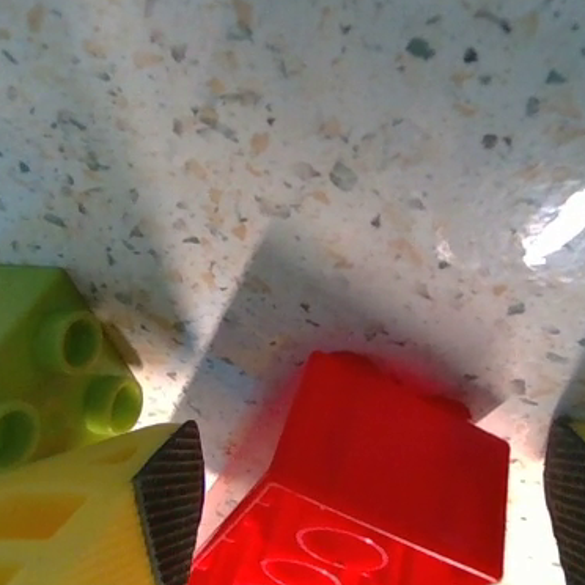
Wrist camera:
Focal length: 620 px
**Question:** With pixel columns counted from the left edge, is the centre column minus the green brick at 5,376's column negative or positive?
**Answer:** Positive.

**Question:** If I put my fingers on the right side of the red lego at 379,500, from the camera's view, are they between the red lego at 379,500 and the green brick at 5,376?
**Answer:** No.

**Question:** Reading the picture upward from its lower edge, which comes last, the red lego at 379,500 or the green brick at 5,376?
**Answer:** The green brick.

